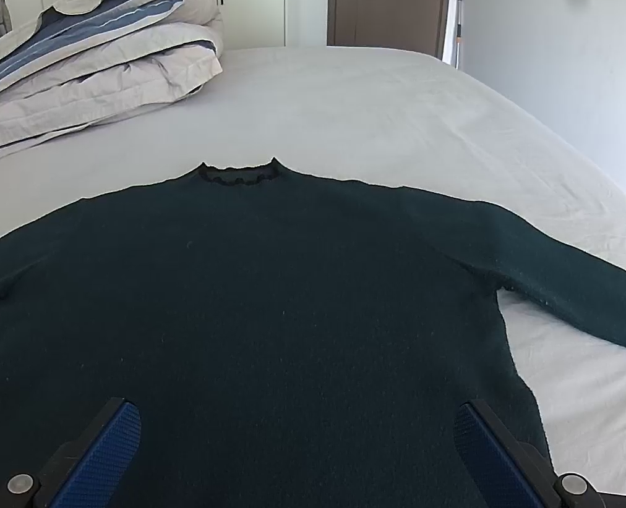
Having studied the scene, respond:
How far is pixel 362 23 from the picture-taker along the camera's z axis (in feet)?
8.741

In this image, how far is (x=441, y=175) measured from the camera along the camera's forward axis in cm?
58.2

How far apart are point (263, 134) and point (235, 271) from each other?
1.338 ft

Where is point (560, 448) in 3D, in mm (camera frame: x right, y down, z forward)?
(202, 151, 231)

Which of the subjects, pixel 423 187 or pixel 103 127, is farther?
pixel 103 127

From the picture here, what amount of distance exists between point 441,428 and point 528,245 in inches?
10.95

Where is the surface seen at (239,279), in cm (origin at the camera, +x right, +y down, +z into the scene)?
(-6.9, 2.3, 35.2)

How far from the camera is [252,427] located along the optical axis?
0.239 metres

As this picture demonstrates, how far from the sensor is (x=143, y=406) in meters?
0.244

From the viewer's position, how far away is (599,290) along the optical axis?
1.183 feet

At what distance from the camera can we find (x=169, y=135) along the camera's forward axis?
0.684 meters

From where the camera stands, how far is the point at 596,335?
1.045ft

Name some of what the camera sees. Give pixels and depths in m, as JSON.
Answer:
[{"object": "bed", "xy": [367, 105], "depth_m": 0.863}, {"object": "dark green sweater", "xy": [245, 318], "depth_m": 0.317}]

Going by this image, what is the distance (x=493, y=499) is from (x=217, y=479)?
7.33 inches

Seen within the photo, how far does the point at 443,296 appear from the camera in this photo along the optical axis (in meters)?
0.349

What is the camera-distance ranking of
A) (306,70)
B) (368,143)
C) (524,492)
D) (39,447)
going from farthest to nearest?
(306,70)
(368,143)
(39,447)
(524,492)

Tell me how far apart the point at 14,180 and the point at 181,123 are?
1.198 ft

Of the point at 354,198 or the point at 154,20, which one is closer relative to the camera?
the point at 354,198
